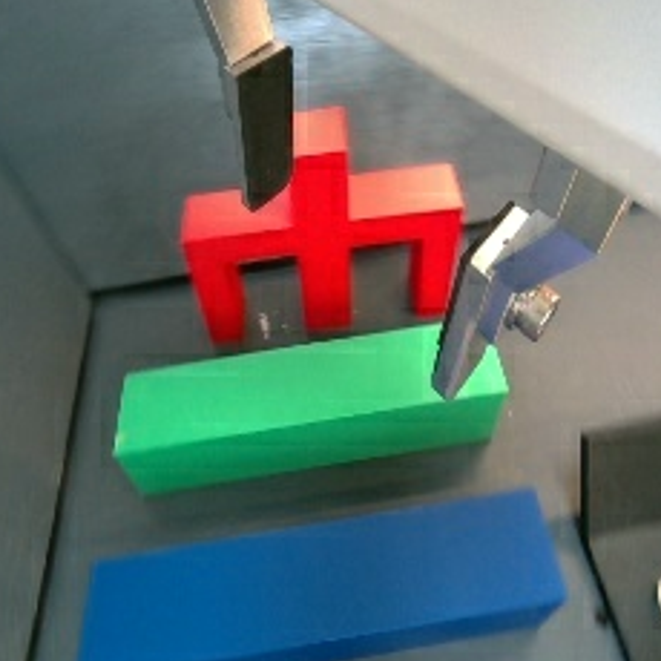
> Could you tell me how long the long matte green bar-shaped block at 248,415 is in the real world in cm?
The object referred to as the long matte green bar-shaped block at 248,415 is roughly 19.8 cm long.
